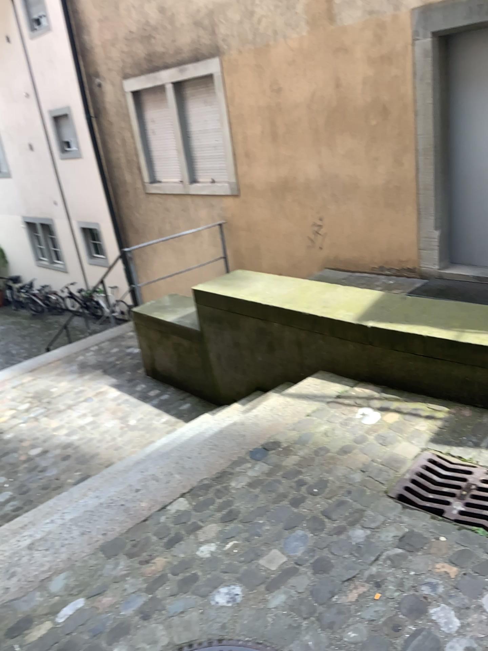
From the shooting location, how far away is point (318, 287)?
3.76m

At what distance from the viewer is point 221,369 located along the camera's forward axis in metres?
4.10

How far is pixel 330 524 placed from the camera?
210 cm

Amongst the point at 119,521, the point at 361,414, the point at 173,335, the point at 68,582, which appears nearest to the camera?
the point at 68,582

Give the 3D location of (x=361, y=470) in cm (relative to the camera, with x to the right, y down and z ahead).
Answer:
(52, 67, 239)

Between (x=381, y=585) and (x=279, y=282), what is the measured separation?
8.13ft

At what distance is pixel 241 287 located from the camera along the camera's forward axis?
3889 mm

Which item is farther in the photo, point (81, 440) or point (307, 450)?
point (81, 440)

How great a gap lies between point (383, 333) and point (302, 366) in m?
0.71

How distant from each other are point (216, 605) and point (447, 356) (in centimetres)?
159

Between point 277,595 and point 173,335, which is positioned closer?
point 277,595

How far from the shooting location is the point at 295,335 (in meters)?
3.42

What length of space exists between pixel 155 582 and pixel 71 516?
0.63m

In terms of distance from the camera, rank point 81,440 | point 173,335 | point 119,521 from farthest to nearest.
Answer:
point 173,335 → point 81,440 → point 119,521

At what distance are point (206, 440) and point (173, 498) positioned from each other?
1.94 ft

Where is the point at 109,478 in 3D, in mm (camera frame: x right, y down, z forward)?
(-734, 878, 2988)

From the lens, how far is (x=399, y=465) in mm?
2393

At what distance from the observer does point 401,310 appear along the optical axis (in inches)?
121

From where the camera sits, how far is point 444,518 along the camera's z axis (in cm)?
206

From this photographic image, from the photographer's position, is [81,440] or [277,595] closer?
[277,595]

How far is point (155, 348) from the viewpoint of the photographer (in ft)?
15.8

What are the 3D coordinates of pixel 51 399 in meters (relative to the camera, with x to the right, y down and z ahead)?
(-1.75, 0.74, 4.95)

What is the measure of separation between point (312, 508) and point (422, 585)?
53 centimetres
